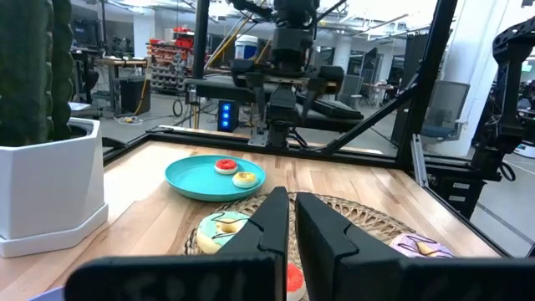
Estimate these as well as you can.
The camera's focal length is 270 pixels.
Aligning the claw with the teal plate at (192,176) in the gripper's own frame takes 144 mm to the left and 141 mm down.
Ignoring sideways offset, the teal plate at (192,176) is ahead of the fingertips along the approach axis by 327 mm.
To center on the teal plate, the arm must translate left.
